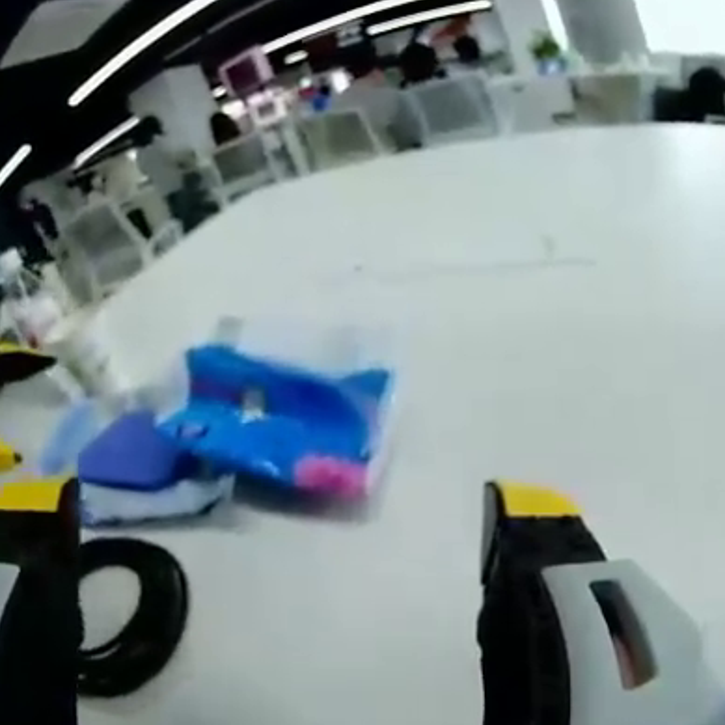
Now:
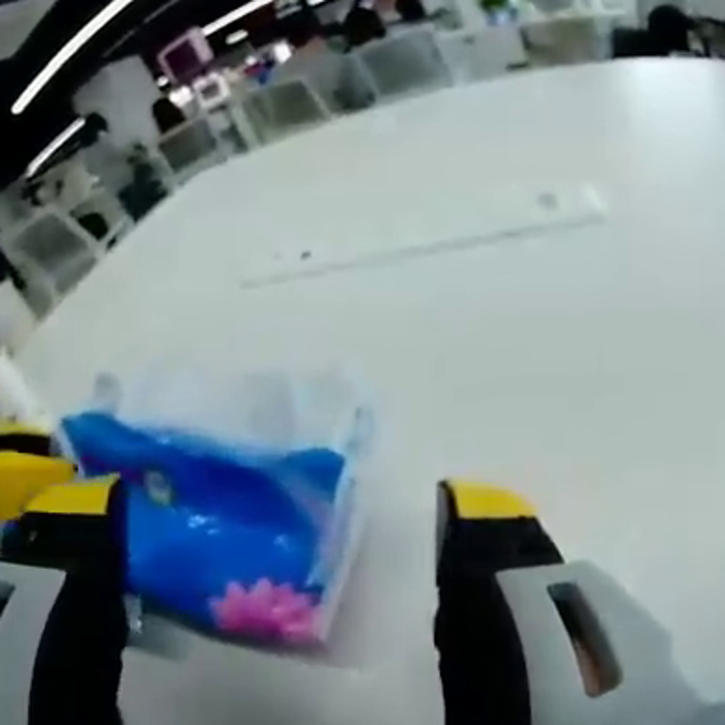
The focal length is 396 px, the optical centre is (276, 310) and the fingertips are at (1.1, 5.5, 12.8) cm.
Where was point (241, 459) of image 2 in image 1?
[314, 377]
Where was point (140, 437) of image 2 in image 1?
[247, 363]
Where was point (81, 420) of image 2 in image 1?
[203, 350]
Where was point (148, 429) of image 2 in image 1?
[253, 358]
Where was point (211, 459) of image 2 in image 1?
[293, 377]
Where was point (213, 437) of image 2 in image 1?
[295, 363]
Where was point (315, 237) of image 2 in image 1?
[366, 254]
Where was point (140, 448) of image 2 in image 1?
[246, 370]
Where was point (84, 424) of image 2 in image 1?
[205, 353]
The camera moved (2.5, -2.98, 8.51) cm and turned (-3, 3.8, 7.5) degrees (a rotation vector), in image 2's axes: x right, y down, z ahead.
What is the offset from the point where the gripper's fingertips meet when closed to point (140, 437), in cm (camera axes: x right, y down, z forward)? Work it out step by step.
Match in image 1: (247, 363)
Lens distortion: too large to triangulate
Depth by eye ≈ 14.8 cm
Right of the camera ≈ -5.5 cm
Down from the camera ≈ 5.1 cm
Offset = (right, down, depth) - fingertips = (-5.5, 5.1, 14.8) - (1.1, 5.5, 12.8) = (-6.6, -0.4, 2.0) cm
Would the fingertips close on that exact spot? no
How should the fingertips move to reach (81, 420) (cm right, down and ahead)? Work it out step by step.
Match in image 1: (203, 350)
Lens distortion: too large to triangulate
Depth by eye ≈ 15.4 cm
Right of the camera ≈ -8.6 cm
Down from the camera ≈ 4.8 cm
Offset = (right, down, depth) - fingertips = (-8.6, 4.8, 15.4) - (1.1, 5.5, 12.8) = (-9.7, -0.7, 2.6) cm
Would the fingertips close on that exact spot? no
